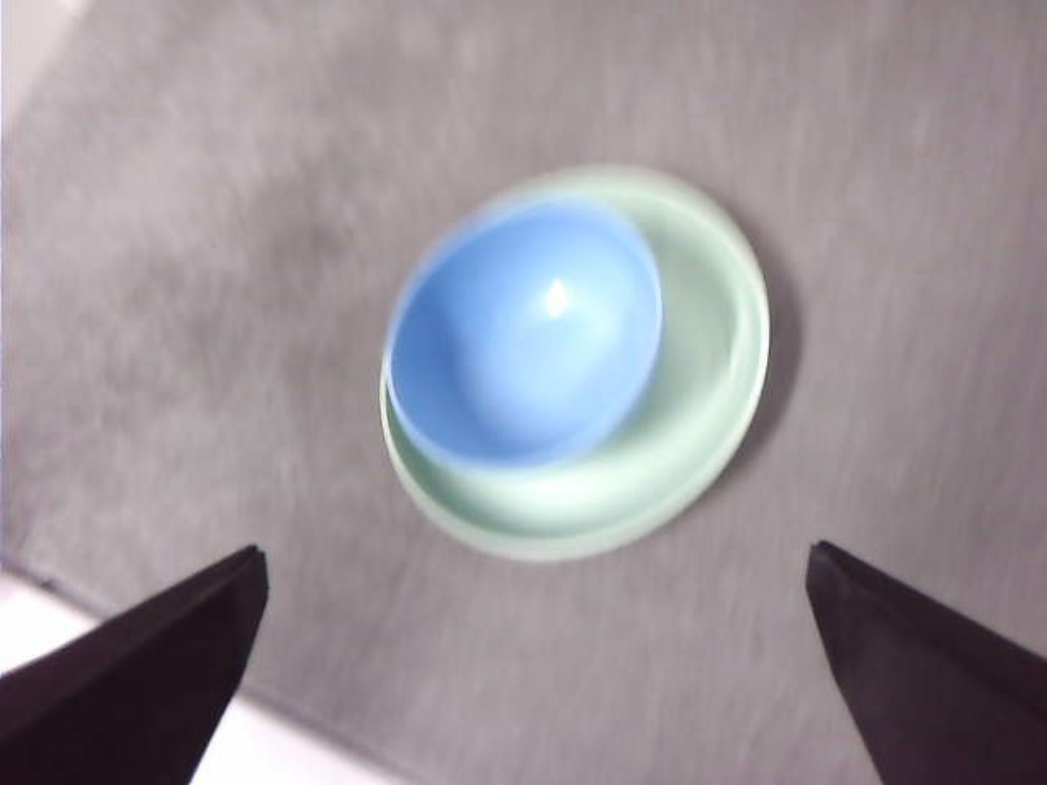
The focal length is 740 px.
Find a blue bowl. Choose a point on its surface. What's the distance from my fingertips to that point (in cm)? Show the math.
Where the fingertips would meet: pixel (542, 567), depth ≈ 12.3 cm
Blue bowl: pixel (525, 336), depth ≈ 39.6 cm
Forward = object depth - fingertip depth = 39.6 - 12.3 = 27.3 cm
Right of the fingertips ≈ -0.7 cm
Down from the fingertips ≈ -5.9 cm
Total distance = √(forward² + right² + down²) = √(27.3² + (-0.7)² + (-5.9)²) = 27.9 cm
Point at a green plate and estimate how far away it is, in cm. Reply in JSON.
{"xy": [586, 506], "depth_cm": 34.9}
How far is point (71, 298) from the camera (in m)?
0.574
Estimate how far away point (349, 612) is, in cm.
37.9
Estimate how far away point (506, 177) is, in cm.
44.5
